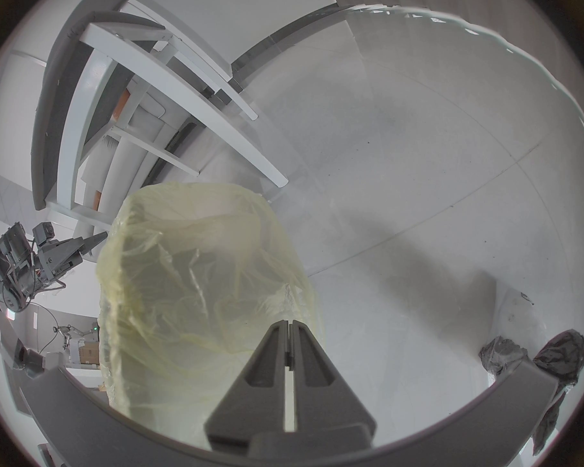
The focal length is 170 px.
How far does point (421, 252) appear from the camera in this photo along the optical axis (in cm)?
18.7

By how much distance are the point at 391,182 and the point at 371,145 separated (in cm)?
8.7

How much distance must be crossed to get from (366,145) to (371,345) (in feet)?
1.059

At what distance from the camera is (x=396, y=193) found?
0.225m

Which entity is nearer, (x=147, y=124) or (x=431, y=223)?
(x=431, y=223)

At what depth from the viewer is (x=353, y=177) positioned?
26.9 cm

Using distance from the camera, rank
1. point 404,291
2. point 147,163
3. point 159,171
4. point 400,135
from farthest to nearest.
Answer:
point 159,171
point 147,163
point 400,135
point 404,291

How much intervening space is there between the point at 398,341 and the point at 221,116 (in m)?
0.384

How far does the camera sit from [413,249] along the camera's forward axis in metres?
0.194

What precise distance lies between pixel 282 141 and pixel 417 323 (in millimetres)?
459

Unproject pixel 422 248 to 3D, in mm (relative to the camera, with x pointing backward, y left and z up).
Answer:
(-187, -174, -19)

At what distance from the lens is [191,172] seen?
0.614 metres

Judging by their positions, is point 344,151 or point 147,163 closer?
point 344,151

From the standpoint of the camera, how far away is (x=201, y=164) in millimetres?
651

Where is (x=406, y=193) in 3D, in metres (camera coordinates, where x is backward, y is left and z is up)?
(-0.217, -0.170, 0.059)

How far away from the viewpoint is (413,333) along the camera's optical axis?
0.162m

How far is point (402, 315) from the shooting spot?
177 millimetres

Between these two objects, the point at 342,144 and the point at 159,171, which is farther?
the point at 159,171

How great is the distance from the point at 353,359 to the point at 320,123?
0.459 m

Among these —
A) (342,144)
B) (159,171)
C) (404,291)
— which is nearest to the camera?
(404,291)

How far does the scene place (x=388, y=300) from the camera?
0.629 ft

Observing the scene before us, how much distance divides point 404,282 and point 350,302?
0.256ft

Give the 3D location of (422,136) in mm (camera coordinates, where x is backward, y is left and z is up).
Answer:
(-220, -226, 167)
